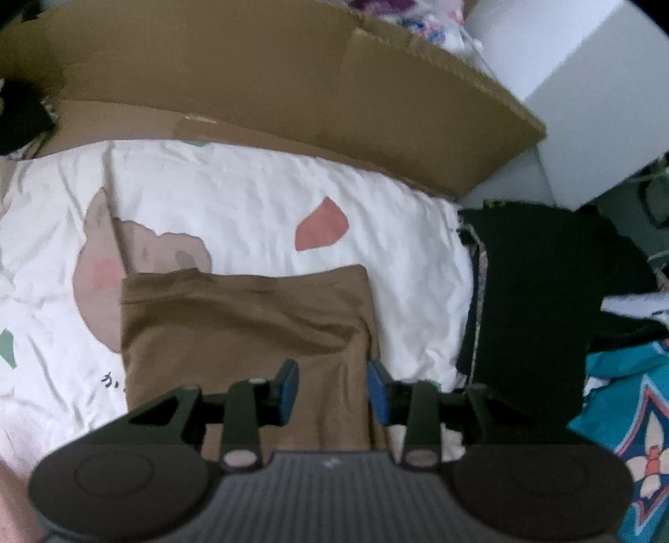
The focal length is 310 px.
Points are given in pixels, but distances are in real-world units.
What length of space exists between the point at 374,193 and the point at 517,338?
246mm

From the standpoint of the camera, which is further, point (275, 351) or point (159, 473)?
point (275, 351)

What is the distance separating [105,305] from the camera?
250 millimetres

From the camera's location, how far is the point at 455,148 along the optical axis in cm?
31.8

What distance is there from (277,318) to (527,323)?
274mm

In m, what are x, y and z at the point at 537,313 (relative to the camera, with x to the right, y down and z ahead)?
(0.234, 0.031, 0.304)

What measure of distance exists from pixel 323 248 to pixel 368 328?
103 millimetres

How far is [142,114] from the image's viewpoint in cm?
32.3

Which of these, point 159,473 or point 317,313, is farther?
point 317,313

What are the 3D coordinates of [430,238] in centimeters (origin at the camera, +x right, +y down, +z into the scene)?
(11.8, -6.1, 37.4)

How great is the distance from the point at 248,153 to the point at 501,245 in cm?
32.4

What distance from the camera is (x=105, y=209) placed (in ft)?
0.874

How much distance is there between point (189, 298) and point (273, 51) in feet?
0.846

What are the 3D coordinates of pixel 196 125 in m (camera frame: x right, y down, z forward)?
(-0.192, -0.220, 0.342)

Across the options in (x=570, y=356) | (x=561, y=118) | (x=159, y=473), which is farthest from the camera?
(x=570, y=356)

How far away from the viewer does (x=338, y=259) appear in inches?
13.42

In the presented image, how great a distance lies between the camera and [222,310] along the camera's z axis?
0.841ft

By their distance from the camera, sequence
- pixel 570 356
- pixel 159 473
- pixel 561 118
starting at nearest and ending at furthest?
pixel 159 473 → pixel 561 118 → pixel 570 356

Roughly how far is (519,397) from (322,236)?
30.3 centimetres

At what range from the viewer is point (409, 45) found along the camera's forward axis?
0.201 meters

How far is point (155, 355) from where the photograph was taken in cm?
23.2

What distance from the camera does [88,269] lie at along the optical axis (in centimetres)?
25.1
